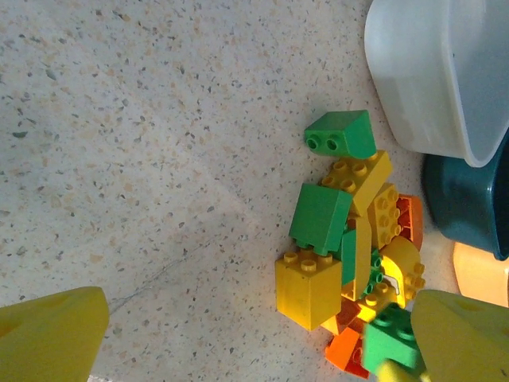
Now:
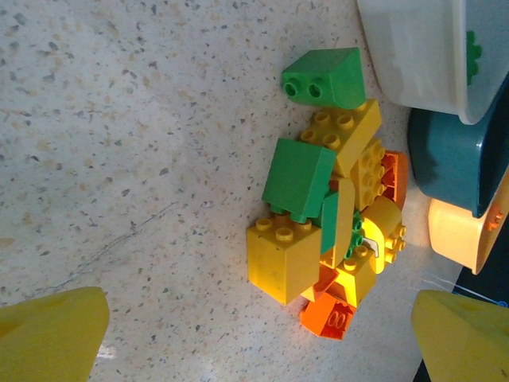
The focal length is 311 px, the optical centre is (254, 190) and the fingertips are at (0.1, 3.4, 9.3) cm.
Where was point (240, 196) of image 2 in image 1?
[270, 232]
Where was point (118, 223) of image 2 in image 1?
[174, 249]
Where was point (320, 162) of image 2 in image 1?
[338, 203]
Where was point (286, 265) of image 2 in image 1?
[311, 293]
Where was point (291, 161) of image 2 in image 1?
[313, 202]
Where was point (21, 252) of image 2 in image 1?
[105, 267]
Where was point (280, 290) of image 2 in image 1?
[305, 317]
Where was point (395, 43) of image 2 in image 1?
[401, 102]
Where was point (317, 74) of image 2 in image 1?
[333, 131]
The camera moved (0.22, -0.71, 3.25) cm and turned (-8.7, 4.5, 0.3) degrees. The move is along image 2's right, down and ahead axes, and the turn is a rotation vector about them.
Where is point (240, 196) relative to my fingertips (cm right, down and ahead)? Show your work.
In image 1: (270, 232)
Lens distortion: small, but the parallax is too slight for a reliable depth
Estimated depth ≈ 17.3 cm
Right of the camera = (x - centre x) * depth / focal length = (240 - 254) * 17.3 / 311 = -0.8 cm
Down from the camera = (y - centre y) * depth / focal length = (196 - 190) * 17.3 / 311 = 0.3 cm
From the fingertips = (right, down, depth) - fingertips = (-0.8, 0.3, 17.3) - (0.1, 3.4, 9.3) = (-0.9, -3.1, 8.0) cm
Between the fingers? no
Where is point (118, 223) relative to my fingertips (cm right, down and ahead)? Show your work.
In image 1: (174, 249)
Lens distortion: small
Corrected for the turn = (174, 249) rotated by (8.7, -4.5, -0.3) degrees = (149, 202)
Disparity in x = 149 - 118 = 31 px
Pixels from centre = 149 - 254 = -105 px
Depth = (focal length * move right - pixels from centre * move ahead) / disparity = (311 * 0.22 - (-105) * 3.25) / 31 = (68.42 - (-341.25)) / 31 = 409.67 / 31 = 13.2 cm
Right of the camera = (x - centre x) * depth / focal length = (118 - 254) * 13.2 / 311 = -5.8 cm
Down from the camera = (y - centre y) * depth / focal length = (223 - 190) * 13.2 / 311 = 1.4 cm
From the fingertips = (right, down, depth) - fingertips = (-5.8, 1.4, 13.2) - (0.1, 3.4, 9.3) = (-5.9, -2.0, 3.9) cm
Between the fingers? no
